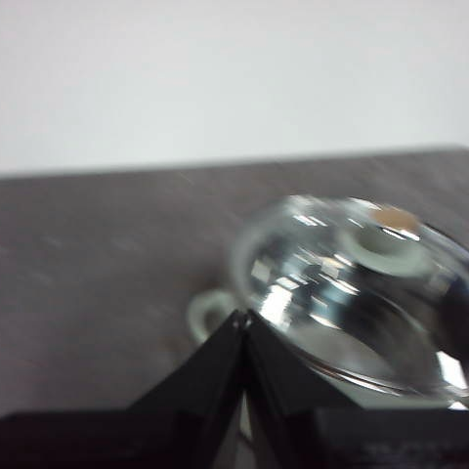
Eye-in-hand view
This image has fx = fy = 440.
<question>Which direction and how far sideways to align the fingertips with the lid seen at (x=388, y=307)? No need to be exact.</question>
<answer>right: 15 cm</answer>
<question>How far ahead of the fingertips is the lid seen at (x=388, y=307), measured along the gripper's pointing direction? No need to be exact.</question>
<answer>30 cm</answer>
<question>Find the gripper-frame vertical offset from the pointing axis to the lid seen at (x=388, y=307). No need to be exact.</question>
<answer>down: 17 cm</answer>
